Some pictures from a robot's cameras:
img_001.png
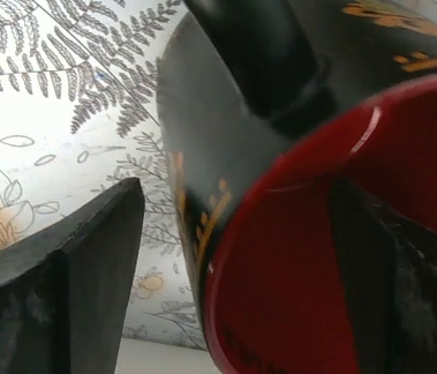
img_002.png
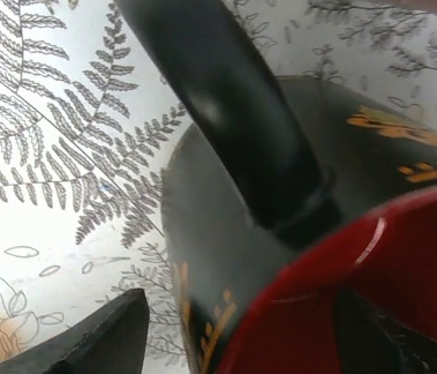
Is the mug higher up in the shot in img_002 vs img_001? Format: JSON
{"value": "no"}
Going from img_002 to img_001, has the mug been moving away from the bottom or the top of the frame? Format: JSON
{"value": "the bottom"}
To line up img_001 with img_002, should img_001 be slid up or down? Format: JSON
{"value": "down"}
